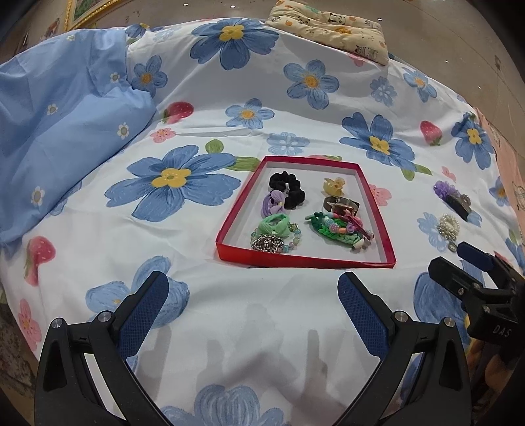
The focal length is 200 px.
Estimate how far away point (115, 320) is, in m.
0.061
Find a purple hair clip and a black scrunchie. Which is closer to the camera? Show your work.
Purple hair clip: pixel (274, 202), depth: about 31.0 cm
Black scrunchie: pixel (279, 179), depth: about 36.7 cm
Depths: 31.0 < 36.7
Closer: purple hair clip
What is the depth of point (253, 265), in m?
0.227
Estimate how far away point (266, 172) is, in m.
0.411
